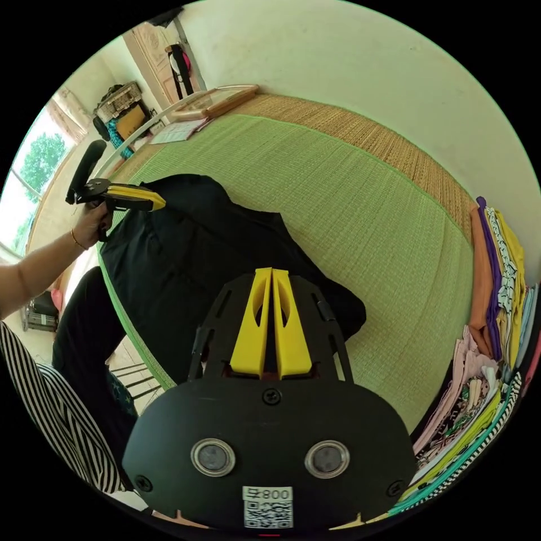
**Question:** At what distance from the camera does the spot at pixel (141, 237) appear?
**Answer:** Roughly 0.378 meters from the viewpoint.

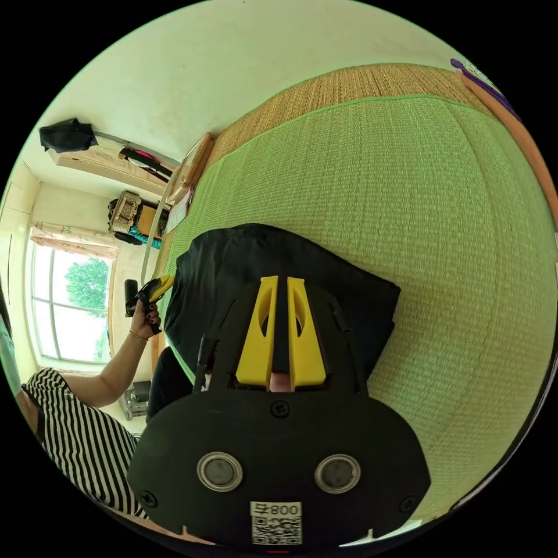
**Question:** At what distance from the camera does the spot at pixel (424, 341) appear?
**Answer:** Roughly 0.147 meters from the viewpoint.

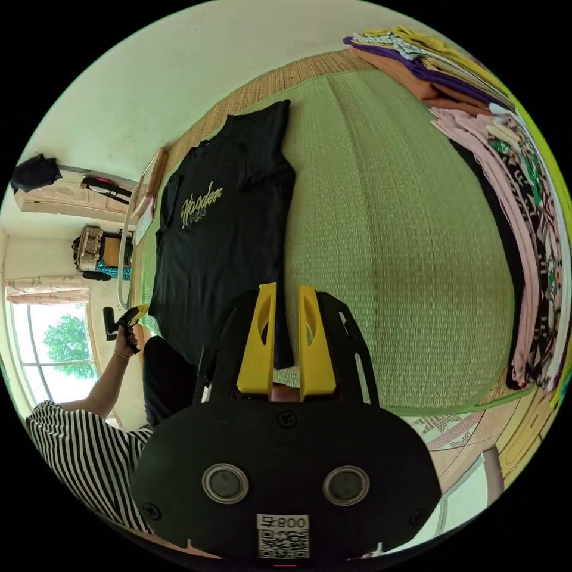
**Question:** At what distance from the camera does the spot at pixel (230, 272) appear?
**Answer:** Roughly 0.375 meters from the viewpoint.

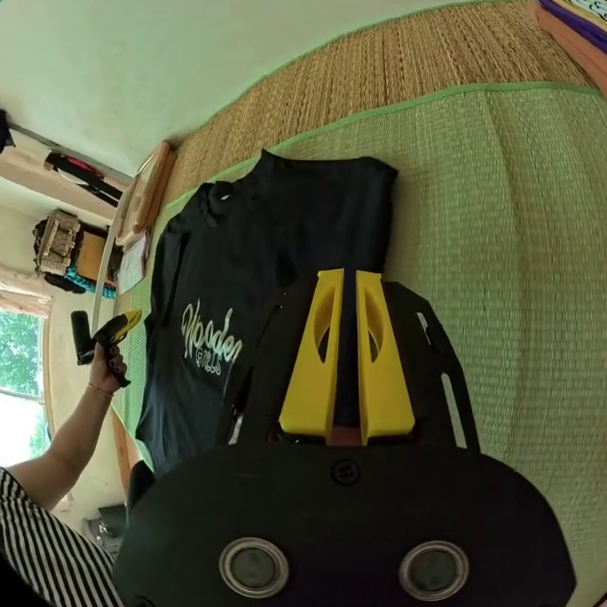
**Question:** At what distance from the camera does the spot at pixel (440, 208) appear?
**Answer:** Roughly 0.234 meters from the viewpoint.

